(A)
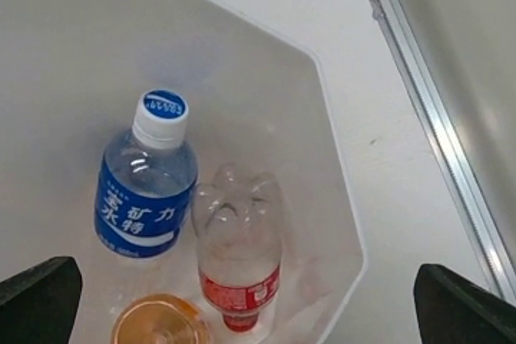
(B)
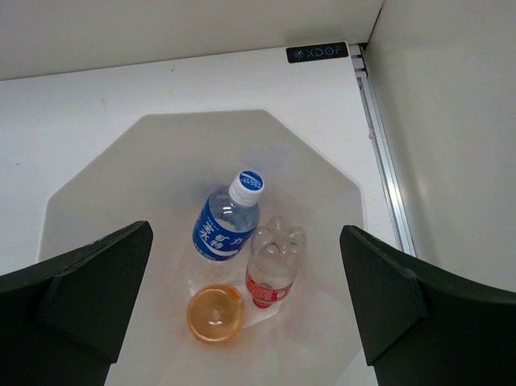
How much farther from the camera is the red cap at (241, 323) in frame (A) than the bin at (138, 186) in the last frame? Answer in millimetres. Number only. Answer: 194
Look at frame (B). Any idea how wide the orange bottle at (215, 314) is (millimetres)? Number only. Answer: 64
